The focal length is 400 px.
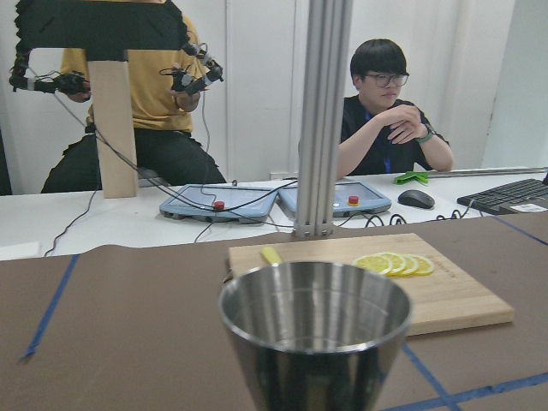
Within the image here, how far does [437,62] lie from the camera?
2484 mm

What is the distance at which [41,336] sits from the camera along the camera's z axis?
1.483 feet

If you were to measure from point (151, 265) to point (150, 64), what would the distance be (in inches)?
45.96

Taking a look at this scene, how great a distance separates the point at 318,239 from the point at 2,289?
1.563 feet

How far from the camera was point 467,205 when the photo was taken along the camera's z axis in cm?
119.4

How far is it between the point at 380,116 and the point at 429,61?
1485mm

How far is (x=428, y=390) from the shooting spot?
386 millimetres

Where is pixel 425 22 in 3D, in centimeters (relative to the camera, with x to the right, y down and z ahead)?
(92.6, -113.2, 242.9)

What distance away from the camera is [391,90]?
142.8cm

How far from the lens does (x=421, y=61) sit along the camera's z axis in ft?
8.203

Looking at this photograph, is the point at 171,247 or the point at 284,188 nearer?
the point at 171,247

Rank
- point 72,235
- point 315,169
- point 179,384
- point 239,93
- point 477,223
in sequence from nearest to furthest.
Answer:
point 179,384
point 315,169
point 477,223
point 72,235
point 239,93

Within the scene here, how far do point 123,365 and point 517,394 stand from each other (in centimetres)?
39.4

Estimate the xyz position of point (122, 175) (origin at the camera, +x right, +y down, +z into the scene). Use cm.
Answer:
(-46.0, -9.6, 120.1)

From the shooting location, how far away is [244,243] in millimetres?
681

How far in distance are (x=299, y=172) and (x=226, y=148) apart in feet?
6.452

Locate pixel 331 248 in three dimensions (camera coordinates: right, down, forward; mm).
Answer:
(92, 66, 637)

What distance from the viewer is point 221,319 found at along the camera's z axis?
0.488 m

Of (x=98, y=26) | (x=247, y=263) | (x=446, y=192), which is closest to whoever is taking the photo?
(x=247, y=263)

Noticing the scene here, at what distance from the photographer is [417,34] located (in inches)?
96.88

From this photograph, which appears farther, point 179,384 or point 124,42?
point 124,42

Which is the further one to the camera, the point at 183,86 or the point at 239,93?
the point at 239,93

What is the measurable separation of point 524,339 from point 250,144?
2.271 metres
